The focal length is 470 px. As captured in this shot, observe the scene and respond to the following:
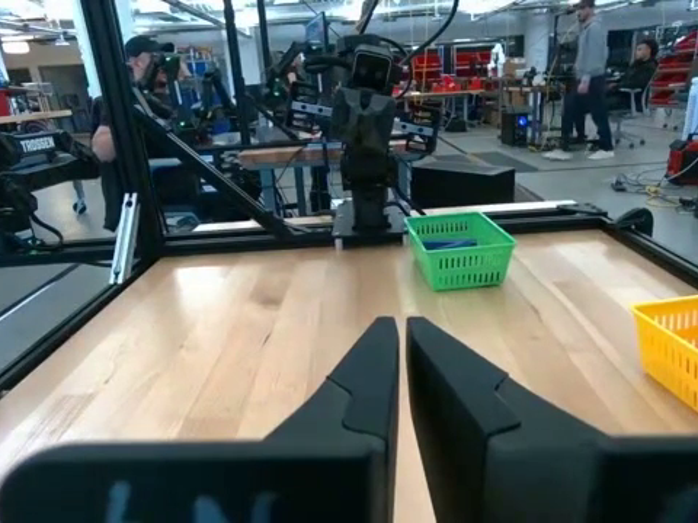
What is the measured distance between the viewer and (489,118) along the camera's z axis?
223.23 inches

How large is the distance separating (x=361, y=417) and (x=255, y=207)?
2.287 ft

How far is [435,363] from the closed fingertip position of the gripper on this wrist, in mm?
27

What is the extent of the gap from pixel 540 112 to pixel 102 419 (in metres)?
5.706

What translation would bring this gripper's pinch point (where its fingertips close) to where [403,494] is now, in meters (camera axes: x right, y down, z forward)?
(0.020, 0.125, 0.177)

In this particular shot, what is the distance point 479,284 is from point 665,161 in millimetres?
5031

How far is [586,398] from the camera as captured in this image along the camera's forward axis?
1.172ft

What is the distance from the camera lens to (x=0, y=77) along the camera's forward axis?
3.531 meters

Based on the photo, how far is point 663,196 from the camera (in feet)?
11.848

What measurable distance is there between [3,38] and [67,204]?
1.459 metres

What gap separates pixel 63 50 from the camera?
4.366m

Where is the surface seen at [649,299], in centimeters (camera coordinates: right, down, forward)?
(32.9, 4.2, 50.0)

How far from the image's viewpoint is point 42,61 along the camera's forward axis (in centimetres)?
423.5

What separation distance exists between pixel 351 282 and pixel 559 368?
0.921 feet

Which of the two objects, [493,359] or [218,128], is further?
[218,128]

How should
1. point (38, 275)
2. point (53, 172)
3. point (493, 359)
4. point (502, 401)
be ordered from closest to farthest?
point (502, 401), point (493, 359), point (53, 172), point (38, 275)

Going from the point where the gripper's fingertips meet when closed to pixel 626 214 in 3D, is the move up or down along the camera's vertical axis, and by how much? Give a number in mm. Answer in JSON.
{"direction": "up", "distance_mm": 87}

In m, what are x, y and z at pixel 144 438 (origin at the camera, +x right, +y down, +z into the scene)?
(-0.153, 0.133, 0.356)

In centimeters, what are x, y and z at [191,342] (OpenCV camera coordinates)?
(-16.4, 8.4, 49.5)

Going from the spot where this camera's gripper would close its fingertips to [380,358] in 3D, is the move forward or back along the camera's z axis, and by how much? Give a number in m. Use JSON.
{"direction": "back", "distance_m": 0.028}

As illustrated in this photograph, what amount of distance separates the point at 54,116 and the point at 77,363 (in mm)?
4134

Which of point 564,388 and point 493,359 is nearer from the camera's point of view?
point 564,388

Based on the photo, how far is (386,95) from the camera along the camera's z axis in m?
0.585

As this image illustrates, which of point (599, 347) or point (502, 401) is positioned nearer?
point (502, 401)

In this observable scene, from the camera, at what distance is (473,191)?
253.1cm

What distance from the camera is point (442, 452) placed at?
0.265ft

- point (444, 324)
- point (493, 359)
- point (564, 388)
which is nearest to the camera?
point (564, 388)
